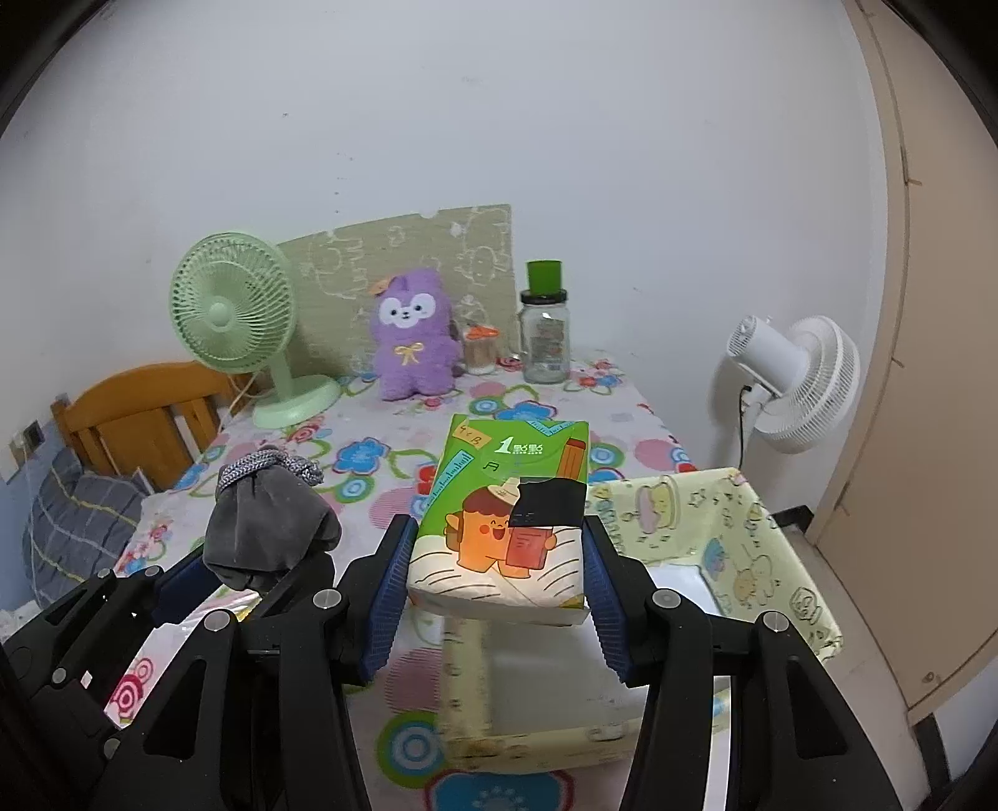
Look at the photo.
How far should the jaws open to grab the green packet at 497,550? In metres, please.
0.047 m
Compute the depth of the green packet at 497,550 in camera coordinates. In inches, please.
4.1 in
